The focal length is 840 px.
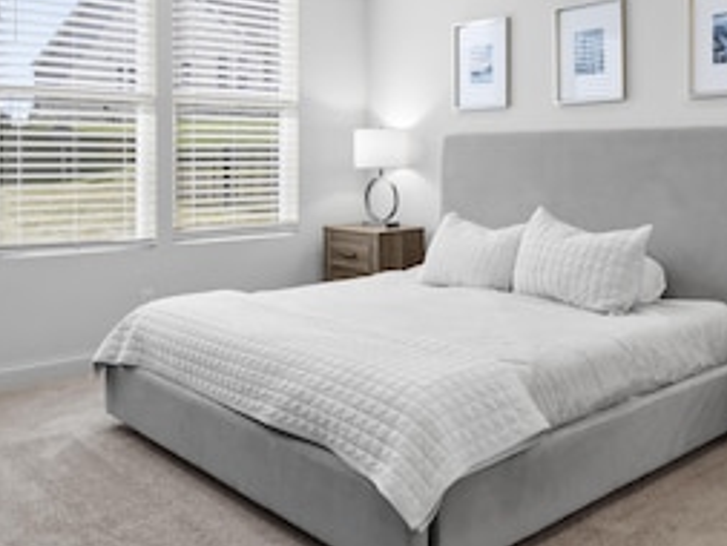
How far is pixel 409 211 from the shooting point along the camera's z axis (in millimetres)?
5766

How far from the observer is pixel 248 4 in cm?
535

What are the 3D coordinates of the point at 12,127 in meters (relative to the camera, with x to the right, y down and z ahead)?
(-1.84, -0.80, 4.61)

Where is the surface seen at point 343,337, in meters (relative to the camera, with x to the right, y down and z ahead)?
(-0.06, 0.22, 3.12)

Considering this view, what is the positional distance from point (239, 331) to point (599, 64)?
8.04 ft

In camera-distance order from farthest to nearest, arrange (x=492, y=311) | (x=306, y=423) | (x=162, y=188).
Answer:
(x=162, y=188)
(x=492, y=311)
(x=306, y=423)

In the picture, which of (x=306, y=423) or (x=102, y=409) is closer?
(x=306, y=423)

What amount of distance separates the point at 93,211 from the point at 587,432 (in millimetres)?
3193

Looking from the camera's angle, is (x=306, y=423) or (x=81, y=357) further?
(x=81, y=357)

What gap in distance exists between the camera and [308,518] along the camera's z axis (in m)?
2.77

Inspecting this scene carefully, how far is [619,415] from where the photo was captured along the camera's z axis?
2.99m

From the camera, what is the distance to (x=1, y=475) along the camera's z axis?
138 inches

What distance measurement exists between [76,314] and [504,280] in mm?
2397

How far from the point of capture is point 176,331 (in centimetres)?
349

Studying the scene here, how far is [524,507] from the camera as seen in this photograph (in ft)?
8.80

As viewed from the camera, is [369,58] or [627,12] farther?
[369,58]

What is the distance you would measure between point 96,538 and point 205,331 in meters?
0.79

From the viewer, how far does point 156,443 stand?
3716 mm

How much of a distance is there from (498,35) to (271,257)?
2059mm

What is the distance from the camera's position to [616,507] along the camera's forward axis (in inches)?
118

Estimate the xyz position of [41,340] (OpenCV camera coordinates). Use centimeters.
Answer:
(-170, 33, 480)

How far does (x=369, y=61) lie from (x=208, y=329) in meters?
3.15

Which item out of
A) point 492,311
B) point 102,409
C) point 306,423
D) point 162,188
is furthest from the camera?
point 162,188
